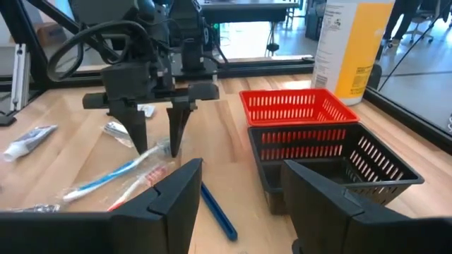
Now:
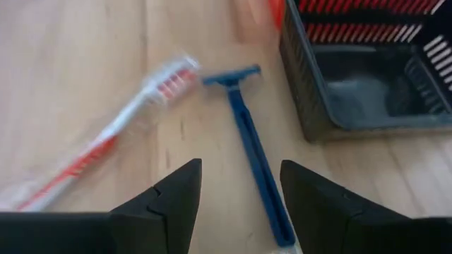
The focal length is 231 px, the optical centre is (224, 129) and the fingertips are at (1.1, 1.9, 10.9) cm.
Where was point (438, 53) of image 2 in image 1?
[357, 160]
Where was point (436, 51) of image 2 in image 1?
[355, 159]
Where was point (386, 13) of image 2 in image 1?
[315, 140]
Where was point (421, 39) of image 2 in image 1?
[345, 153]
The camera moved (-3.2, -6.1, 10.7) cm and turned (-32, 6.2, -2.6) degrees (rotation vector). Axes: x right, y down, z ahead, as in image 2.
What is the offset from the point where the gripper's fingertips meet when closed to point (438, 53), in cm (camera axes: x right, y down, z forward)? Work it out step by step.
In image 1: (357, 160)
Lens distortion: small
Without the rotation = (357, 160) rotated by (32, -6.2, 2.6) degrees = (335, 32)
Shift in x = 335 − 438 = -103 px
Pixels from centre = 335 − 224 = 111 px
Depth = (focal length × move right − pixels from centre × move ahead) ÷ shift = (231 × (-3.2) − 111 × 10.7) ÷ (-103) = (-739.2 − 1187.7) ÷ (-103) = -1926.9 ÷ (-103) = 18.7 cm
Right of the camera ≈ 17.5 cm
Down from the camera ≈ -6.1 cm
From the fingertips = (right, down, depth) − fingertips = (17.5, -6.1, 18.7) − (1.1, 1.9, 10.9) = (16.4, -8.0, 7.8) cm
Would closing now pinch that exact spot? no
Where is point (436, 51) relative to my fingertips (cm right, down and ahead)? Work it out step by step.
In image 1: (355, 159)
Lens distortion: small
Without the rotation = (355, 159) rotated by (32, -6.2, 2.6) degrees = (334, 31)
Shift in x = 334 − 436 = -102 px
Pixels from centre = 334 − 224 = 110 px
Depth = (focal length × move right − pixels from centre × move ahead) ÷ shift = (231 × (-3.2) − 110 × 10.7) ÷ (-102) = (-739.2 − 1177) ÷ (-102) = -1916.2 ÷ (-102) = 18.8 cm
Right of the camera ≈ 17.4 cm
Down from the camera ≈ -6.4 cm
From the fingertips = (right, down, depth) − fingertips = (17.4, -6.4, 18.8) − (1.1, 1.9, 10.9) = (16.3, -8.3, 7.9) cm
Would closing now pinch that exact spot? no
